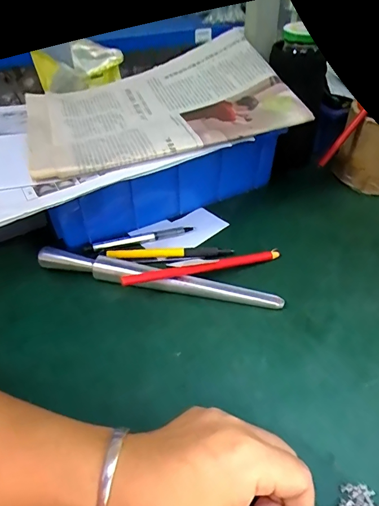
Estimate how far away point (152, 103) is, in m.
0.400
